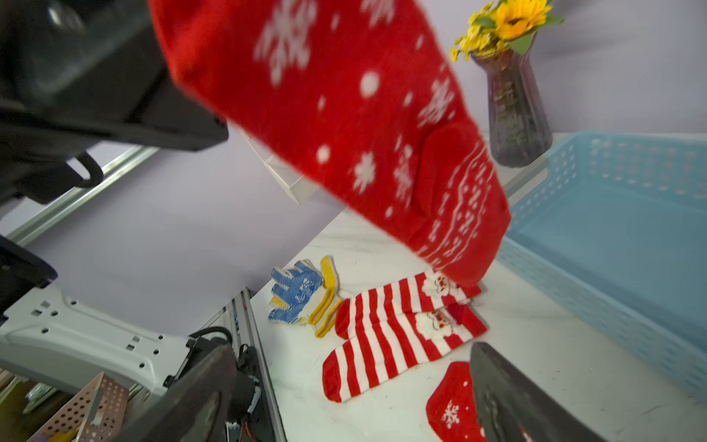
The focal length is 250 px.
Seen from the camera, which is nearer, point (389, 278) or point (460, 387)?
point (460, 387)

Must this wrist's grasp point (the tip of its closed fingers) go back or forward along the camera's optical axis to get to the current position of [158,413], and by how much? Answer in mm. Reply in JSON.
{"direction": "back", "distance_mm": 31}

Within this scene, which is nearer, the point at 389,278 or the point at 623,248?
the point at 623,248

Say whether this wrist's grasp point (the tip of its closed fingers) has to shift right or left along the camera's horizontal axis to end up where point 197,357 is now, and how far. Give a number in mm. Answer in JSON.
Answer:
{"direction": "left", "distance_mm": 224}

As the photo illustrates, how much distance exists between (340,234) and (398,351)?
336 mm

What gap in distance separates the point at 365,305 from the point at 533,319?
9.72 inches

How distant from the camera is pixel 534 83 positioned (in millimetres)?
422

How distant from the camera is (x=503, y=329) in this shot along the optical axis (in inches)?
12.50

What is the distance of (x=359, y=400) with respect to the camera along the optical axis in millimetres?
346

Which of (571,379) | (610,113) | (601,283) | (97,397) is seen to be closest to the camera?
(571,379)

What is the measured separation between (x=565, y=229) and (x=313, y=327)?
17.08 inches

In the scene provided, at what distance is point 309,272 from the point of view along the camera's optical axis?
1.896 ft

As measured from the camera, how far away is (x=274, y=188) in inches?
25.66

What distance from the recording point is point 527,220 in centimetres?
39.4

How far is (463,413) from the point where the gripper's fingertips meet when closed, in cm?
26.9

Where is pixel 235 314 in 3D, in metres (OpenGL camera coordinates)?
(-0.291, -0.234, -0.635)

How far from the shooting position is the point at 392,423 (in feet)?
1.010

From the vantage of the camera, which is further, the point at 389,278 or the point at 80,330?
the point at 389,278

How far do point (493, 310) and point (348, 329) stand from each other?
0.226 m

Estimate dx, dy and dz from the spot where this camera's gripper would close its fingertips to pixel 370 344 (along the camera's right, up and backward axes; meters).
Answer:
(0.035, -0.137, -0.297)

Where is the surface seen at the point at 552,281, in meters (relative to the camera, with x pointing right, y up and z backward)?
(0.229, -0.068, -0.279)

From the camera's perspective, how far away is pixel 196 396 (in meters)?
0.073

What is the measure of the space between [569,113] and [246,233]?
0.761 metres

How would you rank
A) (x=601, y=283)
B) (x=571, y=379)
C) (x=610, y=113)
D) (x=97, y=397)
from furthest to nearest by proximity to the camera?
1. (x=97, y=397)
2. (x=610, y=113)
3. (x=601, y=283)
4. (x=571, y=379)

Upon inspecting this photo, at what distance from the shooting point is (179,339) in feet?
1.210

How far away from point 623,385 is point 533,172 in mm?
250

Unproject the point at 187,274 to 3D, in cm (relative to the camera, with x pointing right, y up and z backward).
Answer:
(-40.6, -13.7, -62.6)
